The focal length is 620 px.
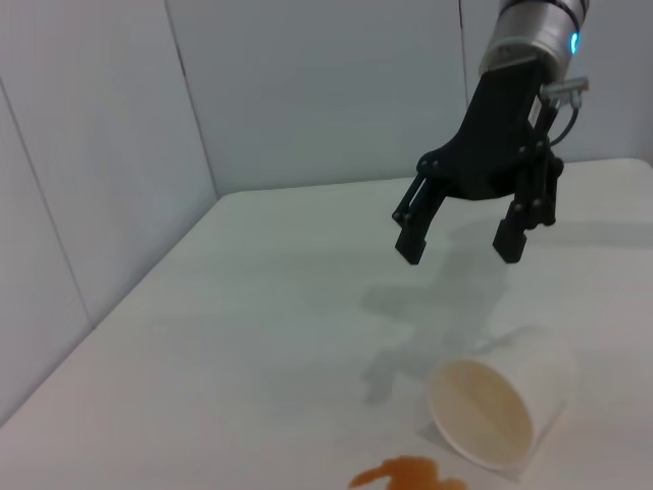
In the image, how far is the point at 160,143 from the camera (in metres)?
0.795

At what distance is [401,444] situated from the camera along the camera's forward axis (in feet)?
1.353

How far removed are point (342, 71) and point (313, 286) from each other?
348mm

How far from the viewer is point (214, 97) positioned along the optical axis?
885mm

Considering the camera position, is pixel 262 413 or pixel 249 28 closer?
pixel 262 413

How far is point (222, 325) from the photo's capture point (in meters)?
0.590

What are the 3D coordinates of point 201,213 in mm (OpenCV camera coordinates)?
(-171, -49, 900)

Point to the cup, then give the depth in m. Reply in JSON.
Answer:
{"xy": [489, 408], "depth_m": 0.392}

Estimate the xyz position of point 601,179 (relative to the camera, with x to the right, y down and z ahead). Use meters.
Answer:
(0.355, -0.086, 0.792)

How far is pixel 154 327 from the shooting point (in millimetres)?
607

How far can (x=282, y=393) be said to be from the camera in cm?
48.0

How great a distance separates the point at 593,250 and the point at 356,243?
0.248 metres

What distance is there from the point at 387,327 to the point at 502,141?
213 mm

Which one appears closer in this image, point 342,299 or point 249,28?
point 342,299

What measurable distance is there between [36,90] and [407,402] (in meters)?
0.428

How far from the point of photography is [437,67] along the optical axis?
0.822 meters

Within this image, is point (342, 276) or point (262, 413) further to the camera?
point (342, 276)

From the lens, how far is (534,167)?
38.6 centimetres
